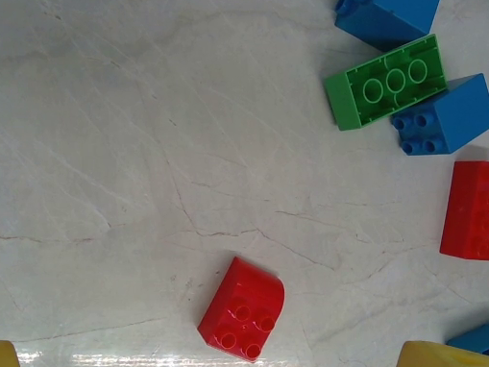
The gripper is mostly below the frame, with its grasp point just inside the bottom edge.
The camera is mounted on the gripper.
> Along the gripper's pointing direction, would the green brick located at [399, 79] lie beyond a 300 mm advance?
no
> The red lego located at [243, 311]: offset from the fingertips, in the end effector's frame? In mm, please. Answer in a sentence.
It's 20 mm right, 58 mm down and 89 mm forward.
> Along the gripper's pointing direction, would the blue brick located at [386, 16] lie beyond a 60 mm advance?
yes
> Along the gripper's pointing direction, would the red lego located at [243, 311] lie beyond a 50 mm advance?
yes
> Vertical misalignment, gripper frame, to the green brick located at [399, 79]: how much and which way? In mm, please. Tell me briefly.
Target offset 51 mm up.
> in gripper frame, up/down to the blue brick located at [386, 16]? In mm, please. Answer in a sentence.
It's 82 mm up.
